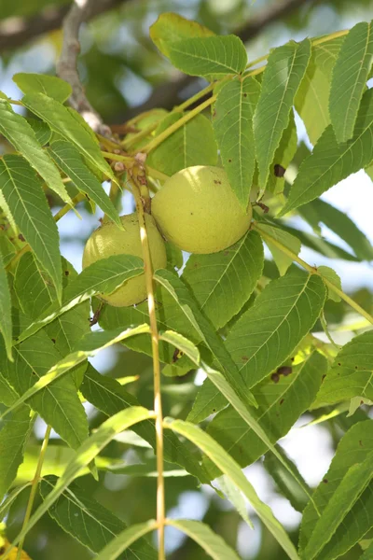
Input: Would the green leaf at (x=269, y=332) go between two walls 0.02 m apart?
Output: No.
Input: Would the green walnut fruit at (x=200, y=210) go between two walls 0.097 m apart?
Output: Yes.
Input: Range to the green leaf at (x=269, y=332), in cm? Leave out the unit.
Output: 61.0
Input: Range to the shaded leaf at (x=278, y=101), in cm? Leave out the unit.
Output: 58.6
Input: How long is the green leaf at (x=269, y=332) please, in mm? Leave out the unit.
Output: 99
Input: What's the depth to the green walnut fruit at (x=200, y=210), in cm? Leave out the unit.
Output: 62.2
